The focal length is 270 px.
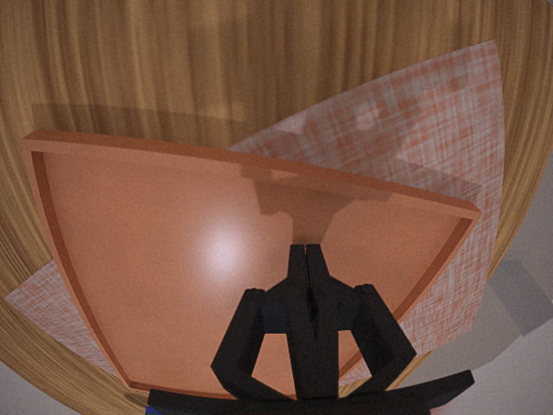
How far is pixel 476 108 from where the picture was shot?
10.2cm

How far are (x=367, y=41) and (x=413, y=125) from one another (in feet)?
0.142

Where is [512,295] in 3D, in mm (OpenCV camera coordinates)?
(1563, 580, 1226)

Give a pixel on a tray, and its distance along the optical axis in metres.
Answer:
[217, 242], 0.130 metres

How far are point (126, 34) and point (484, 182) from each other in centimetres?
19.6

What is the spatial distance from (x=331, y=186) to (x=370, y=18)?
7.0 centimetres

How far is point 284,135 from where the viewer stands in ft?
0.348

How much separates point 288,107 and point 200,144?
0.127 ft

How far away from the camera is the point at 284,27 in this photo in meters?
0.082

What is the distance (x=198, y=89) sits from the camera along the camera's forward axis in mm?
92

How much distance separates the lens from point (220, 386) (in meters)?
0.250

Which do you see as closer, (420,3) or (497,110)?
(420,3)

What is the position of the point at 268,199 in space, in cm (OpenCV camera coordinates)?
(-0.4, -0.4, 11.9)

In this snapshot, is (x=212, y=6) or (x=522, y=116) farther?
(x=522, y=116)

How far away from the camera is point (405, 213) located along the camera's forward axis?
131 mm

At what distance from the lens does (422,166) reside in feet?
0.391

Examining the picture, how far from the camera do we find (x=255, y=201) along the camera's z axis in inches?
4.68

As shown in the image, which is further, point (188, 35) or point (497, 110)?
point (497, 110)
